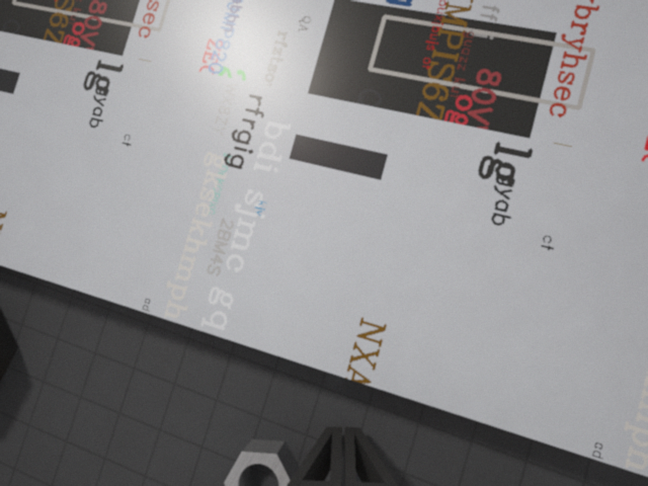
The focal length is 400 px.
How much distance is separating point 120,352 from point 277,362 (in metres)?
0.048

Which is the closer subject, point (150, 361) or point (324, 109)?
point (324, 109)

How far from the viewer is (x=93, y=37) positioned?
109 millimetres

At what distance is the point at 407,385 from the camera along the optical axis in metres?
0.088

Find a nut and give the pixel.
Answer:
(266, 456)

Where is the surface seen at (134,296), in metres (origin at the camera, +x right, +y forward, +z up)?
(-0.048, 0.100, -0.013)

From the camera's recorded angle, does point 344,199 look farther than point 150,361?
No

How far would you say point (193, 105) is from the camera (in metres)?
0.102

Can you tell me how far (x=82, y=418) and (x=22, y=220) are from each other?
61 millimetres

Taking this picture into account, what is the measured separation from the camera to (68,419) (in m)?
0.120

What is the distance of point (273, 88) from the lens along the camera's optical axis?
0.325ft

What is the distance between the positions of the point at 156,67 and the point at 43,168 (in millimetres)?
41

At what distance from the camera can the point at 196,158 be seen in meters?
0.101

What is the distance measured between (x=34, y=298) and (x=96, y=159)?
5.4 cm

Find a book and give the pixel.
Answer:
(354, 190)

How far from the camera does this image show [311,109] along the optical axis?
3.82 inches

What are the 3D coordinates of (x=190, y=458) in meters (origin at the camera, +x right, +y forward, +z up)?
(-0.038, 0.113, -0.061)

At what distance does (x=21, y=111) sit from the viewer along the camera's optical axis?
0.361 ft
